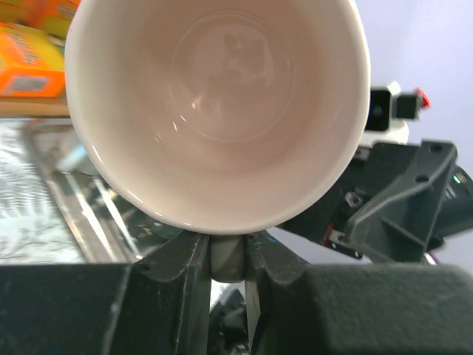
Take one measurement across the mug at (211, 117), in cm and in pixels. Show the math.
Physical size: about 9.4 cm
Edge pixels: (72, 117), (366, 117)
Size in the image = 366 - 72 = 294 px
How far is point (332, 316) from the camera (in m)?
0.030
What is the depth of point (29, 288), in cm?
3.2
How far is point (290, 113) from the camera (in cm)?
13.2
